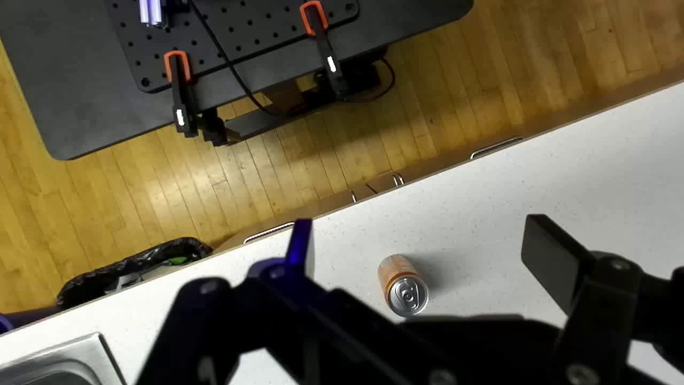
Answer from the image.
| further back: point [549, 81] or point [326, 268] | point [549, 81] |
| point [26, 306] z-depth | 139.0 centimeters |
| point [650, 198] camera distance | 59.7 centimeters |
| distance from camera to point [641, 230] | 60.0 centimeters |
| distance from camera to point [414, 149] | 142.8 centimeters |
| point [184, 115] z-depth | 46.6 centimeters |
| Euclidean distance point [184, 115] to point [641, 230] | 67.5 centimeters |
